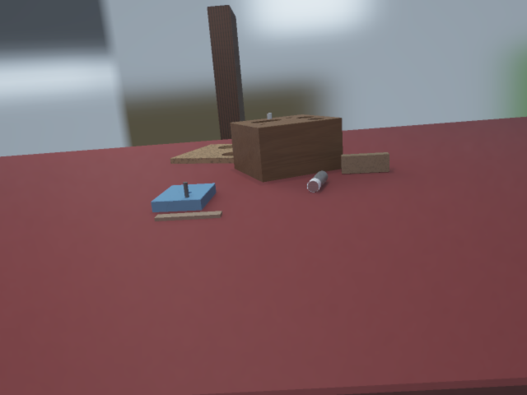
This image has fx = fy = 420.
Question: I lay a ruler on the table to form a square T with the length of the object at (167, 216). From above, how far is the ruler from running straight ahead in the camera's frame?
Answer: approx. 4 deg

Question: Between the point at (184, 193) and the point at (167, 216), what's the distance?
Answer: approx. 5.7 centimetres

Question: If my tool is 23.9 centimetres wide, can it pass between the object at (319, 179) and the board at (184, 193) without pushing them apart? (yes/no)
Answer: no

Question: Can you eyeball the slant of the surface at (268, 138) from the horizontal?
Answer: approx. 90 deg

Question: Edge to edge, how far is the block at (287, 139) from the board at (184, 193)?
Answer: approx. 6.7 centimetres

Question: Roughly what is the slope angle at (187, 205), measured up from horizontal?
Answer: approx. 90 deg

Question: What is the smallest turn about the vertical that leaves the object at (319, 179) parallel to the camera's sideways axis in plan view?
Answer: approx. 70 deg

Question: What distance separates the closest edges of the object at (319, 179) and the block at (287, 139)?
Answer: approx. 4.5 centimetres

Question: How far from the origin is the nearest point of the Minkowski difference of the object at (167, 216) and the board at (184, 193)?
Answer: approx. 1.8 centimetres

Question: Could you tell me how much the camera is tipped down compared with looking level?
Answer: approx. 15 deg

